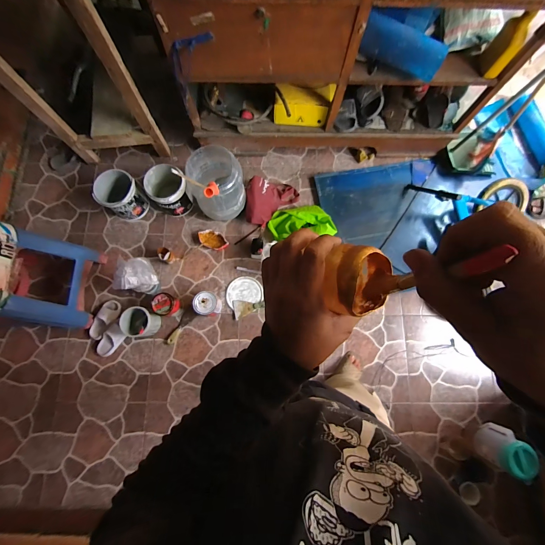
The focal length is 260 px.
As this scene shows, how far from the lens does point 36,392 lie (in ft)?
4.026

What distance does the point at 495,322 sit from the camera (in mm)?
138

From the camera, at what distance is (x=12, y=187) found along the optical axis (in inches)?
58.20

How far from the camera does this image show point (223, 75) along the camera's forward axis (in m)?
1.052

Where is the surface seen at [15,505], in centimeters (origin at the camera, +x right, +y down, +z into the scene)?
(-109.4, 99.4, 112.7)

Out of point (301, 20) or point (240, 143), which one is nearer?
point (301, 20)

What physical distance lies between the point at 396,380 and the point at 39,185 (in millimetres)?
2223

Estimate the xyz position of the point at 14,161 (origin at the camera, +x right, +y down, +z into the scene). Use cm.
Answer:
(-147.1, -63.3, 150.7)

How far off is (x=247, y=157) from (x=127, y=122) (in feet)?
2.109

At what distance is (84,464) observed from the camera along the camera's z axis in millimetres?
1196

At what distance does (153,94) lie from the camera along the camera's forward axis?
161.1cm

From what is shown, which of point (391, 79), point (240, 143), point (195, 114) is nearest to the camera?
point (391, 79)

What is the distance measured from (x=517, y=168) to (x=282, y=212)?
1437 mm

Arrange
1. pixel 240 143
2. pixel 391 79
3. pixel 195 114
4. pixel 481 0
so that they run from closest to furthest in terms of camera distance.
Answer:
pixel 481 0 < pixel 391 79 < pixel 195 114 < pixel 240 143

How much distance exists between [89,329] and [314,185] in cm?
137.5

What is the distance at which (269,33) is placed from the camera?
0.916m

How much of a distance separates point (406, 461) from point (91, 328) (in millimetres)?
1445

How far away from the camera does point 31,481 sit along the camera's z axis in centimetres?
116.7

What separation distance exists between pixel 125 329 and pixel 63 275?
0.581 metres

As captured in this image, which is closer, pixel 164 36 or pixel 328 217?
pixel 164 36

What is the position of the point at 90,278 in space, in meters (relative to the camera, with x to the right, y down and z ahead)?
(-0.927, 0.031, 1.343)

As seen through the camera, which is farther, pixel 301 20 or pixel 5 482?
pixel 5 482

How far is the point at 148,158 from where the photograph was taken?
154.9 centimetres
